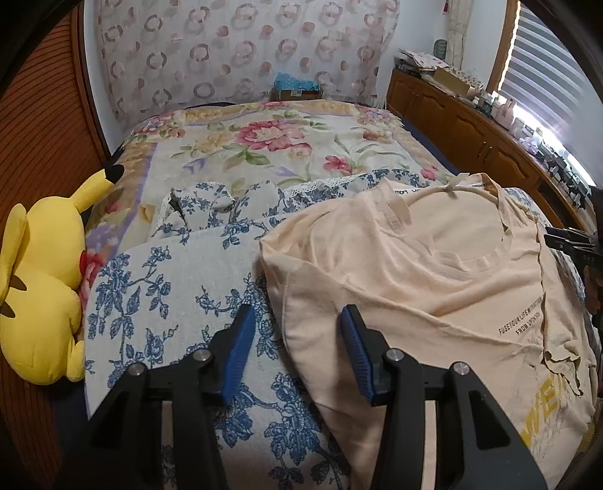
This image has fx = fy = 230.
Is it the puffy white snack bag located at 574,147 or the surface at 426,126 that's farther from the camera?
This image doesn't seem to have a puffy white snack bag in it.
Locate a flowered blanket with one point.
264,147
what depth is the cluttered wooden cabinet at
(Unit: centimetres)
approximately 102.0 centimetres
